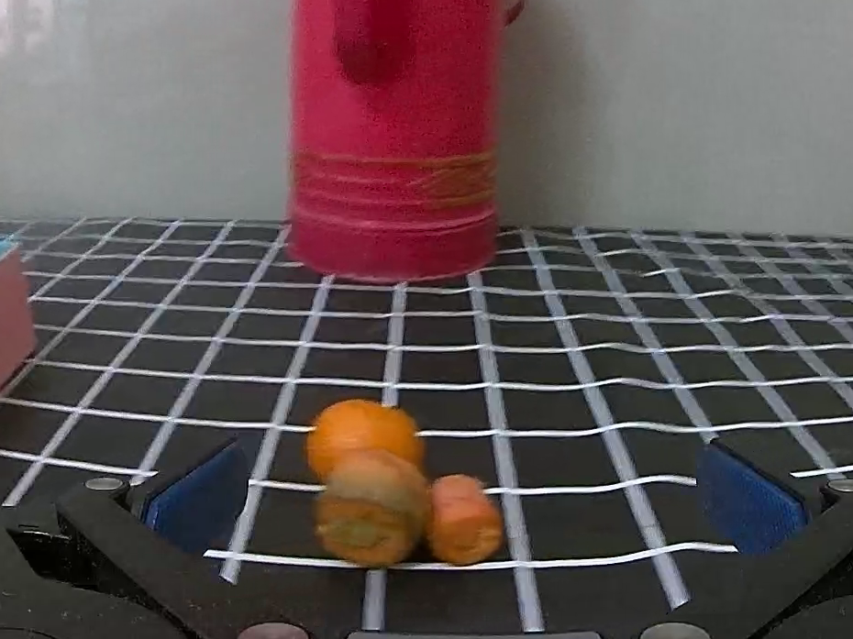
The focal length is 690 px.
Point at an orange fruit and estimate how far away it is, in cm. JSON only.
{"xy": [355, 424], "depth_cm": 21.6}
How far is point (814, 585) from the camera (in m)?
0.062
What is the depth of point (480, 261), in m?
0.452
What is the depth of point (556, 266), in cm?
46.5
